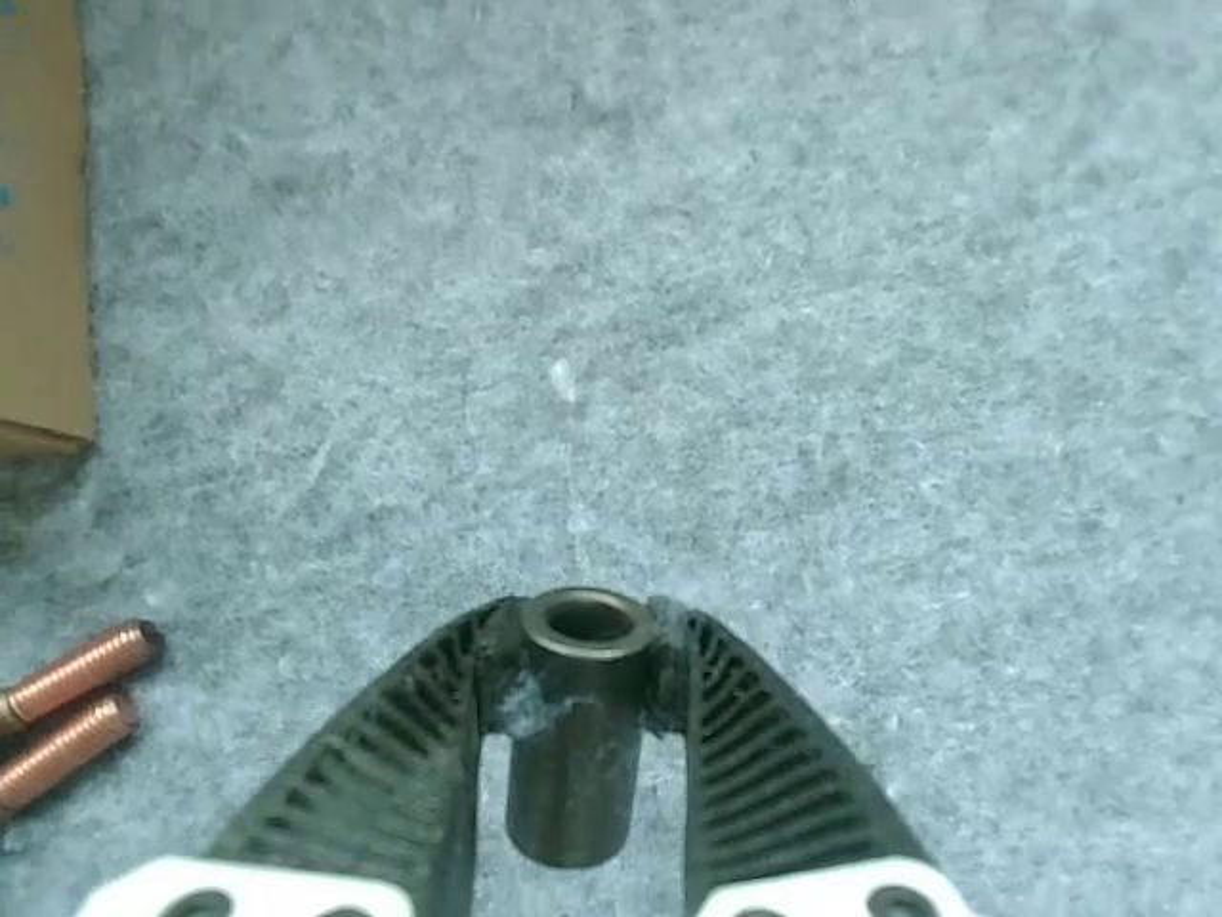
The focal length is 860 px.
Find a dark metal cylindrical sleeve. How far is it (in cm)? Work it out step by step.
Pixel: (613, 631)
Opposite edges: (560, 867), (592, 591)
Size in pixels = sqrt((592 - 560)^2 + (867 - 591)^2) = 278 px
Actual size: about 3.8 cm
Distance = focal length * actual size / size in pixels = 860 * 3.8 / 278 = 11.8 cm
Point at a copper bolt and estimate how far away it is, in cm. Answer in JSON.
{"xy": [107, 721], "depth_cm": 17.2}
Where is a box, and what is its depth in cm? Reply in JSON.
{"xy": [44, 211], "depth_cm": 18.1}
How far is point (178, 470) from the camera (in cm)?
18.5
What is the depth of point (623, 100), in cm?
19.1
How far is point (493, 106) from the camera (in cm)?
19.3
